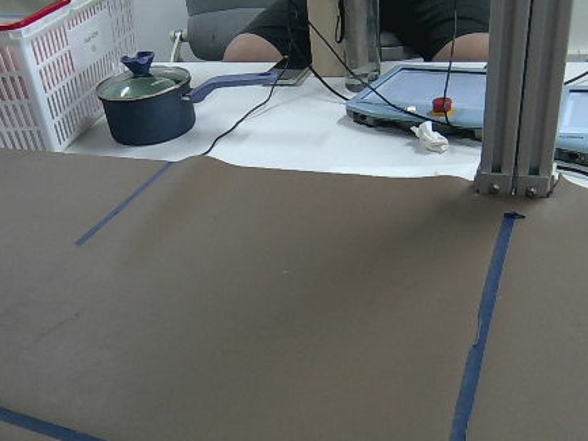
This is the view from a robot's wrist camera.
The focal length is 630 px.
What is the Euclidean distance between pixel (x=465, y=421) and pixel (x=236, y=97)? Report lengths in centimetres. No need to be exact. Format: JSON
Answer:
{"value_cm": 97}
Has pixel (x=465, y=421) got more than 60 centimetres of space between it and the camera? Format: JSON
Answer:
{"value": false}
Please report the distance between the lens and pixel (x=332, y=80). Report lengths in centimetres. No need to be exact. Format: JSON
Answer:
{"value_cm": 126}
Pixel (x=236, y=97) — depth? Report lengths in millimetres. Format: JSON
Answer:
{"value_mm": 1268}
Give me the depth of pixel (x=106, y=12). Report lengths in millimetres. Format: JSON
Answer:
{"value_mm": 1226}
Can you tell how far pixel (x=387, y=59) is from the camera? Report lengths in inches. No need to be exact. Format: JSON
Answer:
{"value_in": 58}
